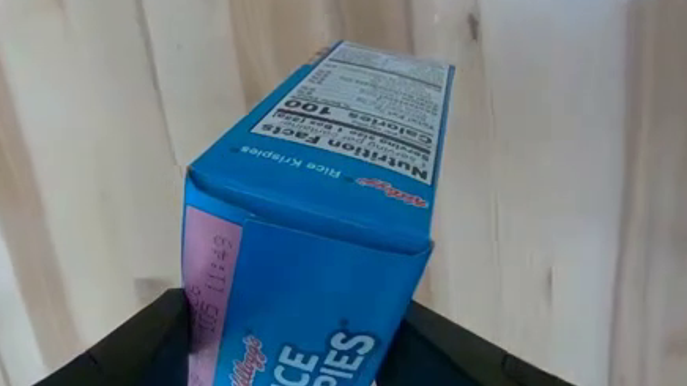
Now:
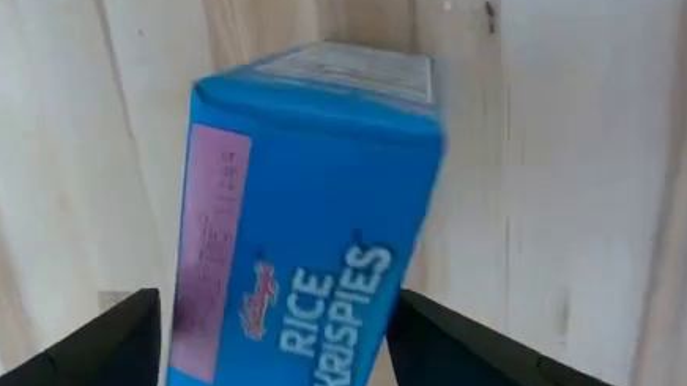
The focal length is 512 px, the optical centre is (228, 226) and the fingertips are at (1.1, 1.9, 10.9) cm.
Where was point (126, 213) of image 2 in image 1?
[162, 208]
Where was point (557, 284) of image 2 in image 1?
[540, 255]
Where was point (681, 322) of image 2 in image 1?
[649, 276]
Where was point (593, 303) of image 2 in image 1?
[573, 268]
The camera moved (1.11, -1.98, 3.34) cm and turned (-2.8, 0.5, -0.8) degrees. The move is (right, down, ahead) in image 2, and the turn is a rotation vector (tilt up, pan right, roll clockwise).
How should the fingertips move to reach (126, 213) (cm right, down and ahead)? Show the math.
In image 1: (162, 208)
Lens distortion: small
Without the rotation = (162, 208) rotated by (2.8, -0.5, 0.8) degrees = (158, 182)
Disparity in x = 158 - 126 = 32 px
Pixels from centre = 158 - 228 = -70 px
Depth = (focal length × move right - pixels from centre × move ahead) / disparity = (512 × 1.11 - (-70) × 3.34) / 32 = (568.32 - (-233.8)) / 32 = 802.12 / 32 = 25.1 cm
Right of the camera = (x - centre x) × depth / focal length = (126 - 228) × 25.1 / 512 = -5.0 cm
Down from the camera = (y - centre y) × depth / focal length = (213 - 226) × 25.1 / 512 = -0.6 cm
From the fingertips = (right, down, depth) - fingertips = (-5.0, -0.6, 25.1) - (1.1, 1.9, 10.9) = (-6.1, -2.5, 14.2) cm
If I closed now, would that point be between the fingertips? no
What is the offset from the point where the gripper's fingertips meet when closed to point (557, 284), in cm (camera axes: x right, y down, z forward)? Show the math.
In image 1: (540, 255)
Lens distortion: small
Without the rotation = (540, 255) rotated by (2.8, -0.5, 0.8) degrees = (533, 234)
Disparity in y = 234 - 284 = -50 px
Pixels from centre = 234 - 226 = 8 px
Depth = (focal length × move down - pixels from centre × move ahead) / disparity = (512 × (-1.98) - 8 × 3.34) / (-50) = (-1013.76 - 26.72) / (-50) = -1040.48 / (-50) = 20.8 cm
Right of the camera = (x - centre x) × depth / focal length = (557 - 228) × 20.8 / 512 = 13.4 cm
Down from the camera = (y - centre y) × depth / focal length = (284 - 226) × 20.8 / 512 = 2.4 cm
From the fingertips = (right, down, depth) - fingertips = (13.4, 2.4, 20.8) - (1.1, 1.9, 10.9) = (12.3, 0.5, 9.9) cm
If I closed now, would that point be between the fingertips? no
